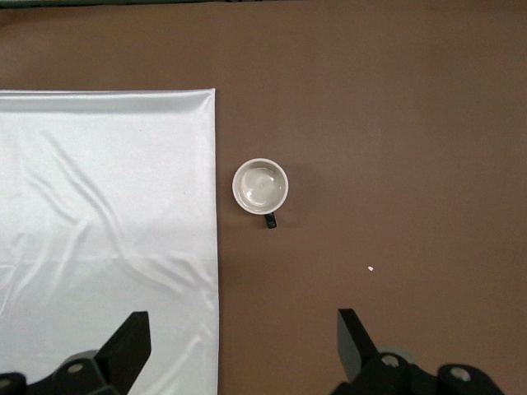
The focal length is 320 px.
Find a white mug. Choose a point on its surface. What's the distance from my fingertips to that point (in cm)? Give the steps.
Where the fingertips would meet: pixel (244, 314), depth ≈ 16.4 cm
White mug: pixel (260, 184), depth ≈ 61.5 cm
Ahead = object depth - fingertip depth = 61.5 - 16.4 = 45.1 cm
Right of the fingertips ≈ 0.1 cm
Down from the fingertips ≈ -8.7 cm
Straight-line distance = √(ahead² + right² + down²) = √(45.1² + 0.1² + (-8.7)²) = 45.9 cm
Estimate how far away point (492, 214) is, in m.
0.61
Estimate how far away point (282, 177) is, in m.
0.59
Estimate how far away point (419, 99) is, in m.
0.61
